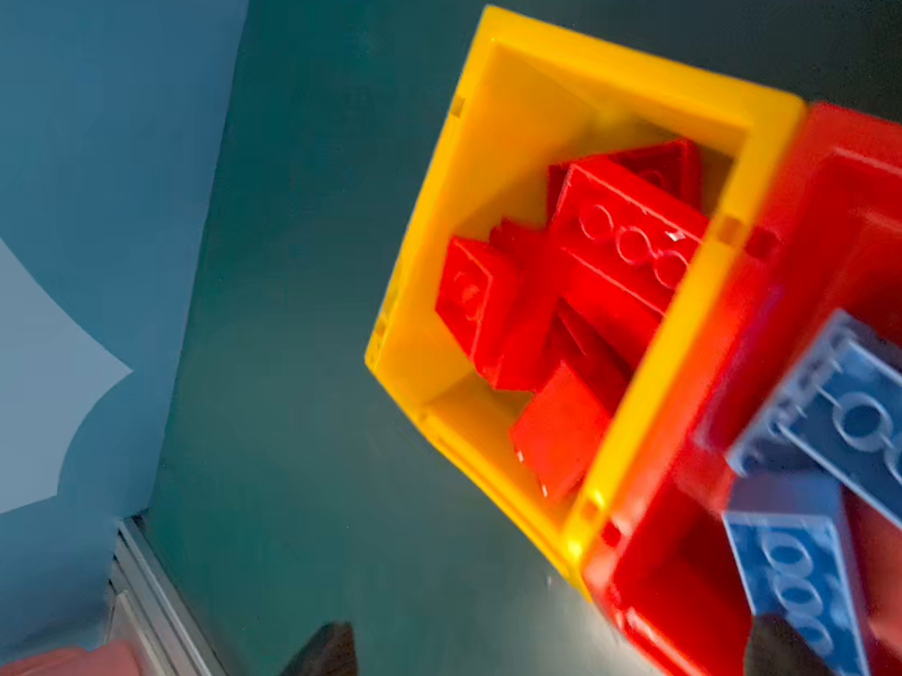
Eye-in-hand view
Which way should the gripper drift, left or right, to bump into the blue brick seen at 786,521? Right
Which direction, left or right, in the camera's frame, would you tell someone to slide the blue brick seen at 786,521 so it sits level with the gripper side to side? Left
